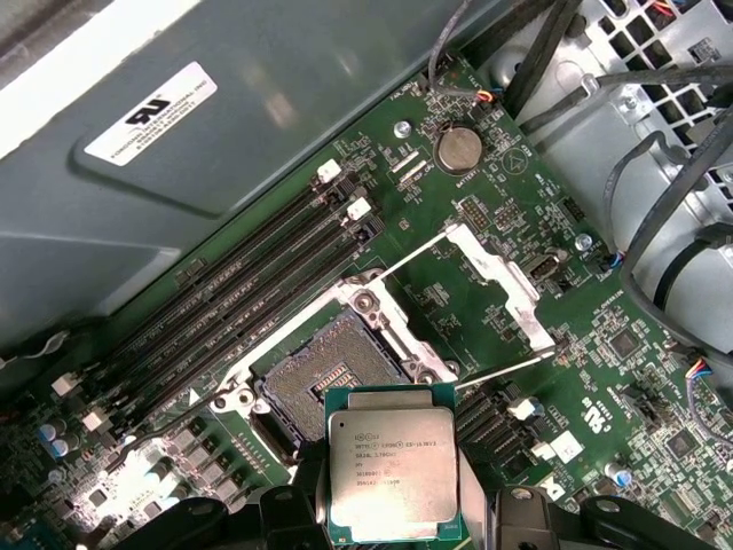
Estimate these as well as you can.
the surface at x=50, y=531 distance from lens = 8.4 inches
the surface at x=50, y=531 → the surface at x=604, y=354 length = 10.9 inches
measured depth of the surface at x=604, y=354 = 8.6 inches
